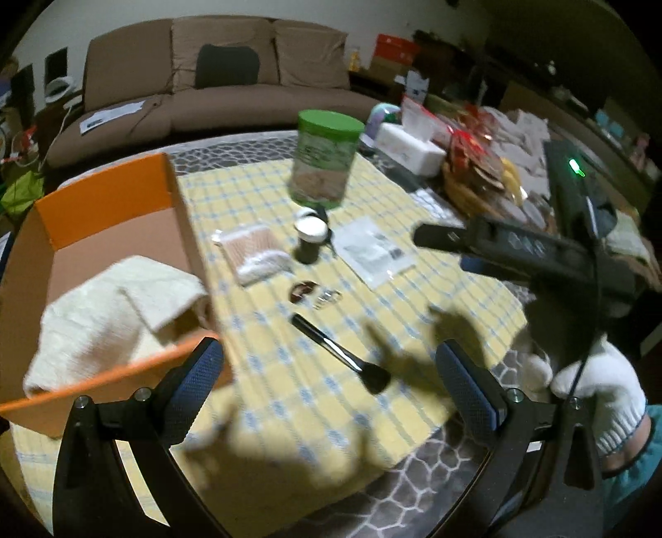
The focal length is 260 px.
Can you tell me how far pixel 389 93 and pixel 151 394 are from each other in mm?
1781

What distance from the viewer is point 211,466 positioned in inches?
5.68

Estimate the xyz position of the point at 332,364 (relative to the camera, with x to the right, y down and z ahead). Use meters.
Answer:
(0.004, 0.096, 0.237)

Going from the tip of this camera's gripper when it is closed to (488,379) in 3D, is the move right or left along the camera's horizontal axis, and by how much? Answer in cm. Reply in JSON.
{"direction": "right", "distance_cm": 5.7}

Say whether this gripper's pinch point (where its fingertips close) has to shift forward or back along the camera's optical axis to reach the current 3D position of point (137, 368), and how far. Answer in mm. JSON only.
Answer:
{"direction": "back", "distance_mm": 24}

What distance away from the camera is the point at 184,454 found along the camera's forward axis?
0.144 meters

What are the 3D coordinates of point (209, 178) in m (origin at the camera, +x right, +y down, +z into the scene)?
(-0.217, -0.158, 0.408)

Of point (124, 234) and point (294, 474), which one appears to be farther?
point (124, 234)

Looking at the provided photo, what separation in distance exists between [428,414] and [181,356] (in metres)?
0.229

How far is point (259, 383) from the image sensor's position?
0.677 ft

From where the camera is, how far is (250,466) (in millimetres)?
154

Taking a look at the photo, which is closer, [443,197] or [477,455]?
[477,455]

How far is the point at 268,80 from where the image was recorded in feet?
4.039

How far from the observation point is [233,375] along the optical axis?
0.199 metres

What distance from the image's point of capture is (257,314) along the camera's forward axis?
256mm

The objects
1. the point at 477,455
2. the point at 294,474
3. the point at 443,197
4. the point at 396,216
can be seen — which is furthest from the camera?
the point at 443,197

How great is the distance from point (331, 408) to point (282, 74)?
1.697 metres

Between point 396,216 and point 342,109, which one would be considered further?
point 342,109

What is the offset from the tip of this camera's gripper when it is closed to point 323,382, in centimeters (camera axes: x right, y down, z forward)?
(-0.4, 7.4, 9.1)

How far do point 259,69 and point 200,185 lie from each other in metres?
1.303

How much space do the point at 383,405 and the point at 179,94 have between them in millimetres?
1432

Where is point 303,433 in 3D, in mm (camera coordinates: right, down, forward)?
(-22, 143, 184)

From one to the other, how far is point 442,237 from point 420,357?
0.534 feet

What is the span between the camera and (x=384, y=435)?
19.4 centimetres

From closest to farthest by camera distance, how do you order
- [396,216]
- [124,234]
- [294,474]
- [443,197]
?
[294,474] < [124,234] < [396,216] < [443,197]

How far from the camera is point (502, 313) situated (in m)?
0.332

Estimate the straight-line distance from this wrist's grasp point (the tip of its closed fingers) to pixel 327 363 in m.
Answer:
0.122
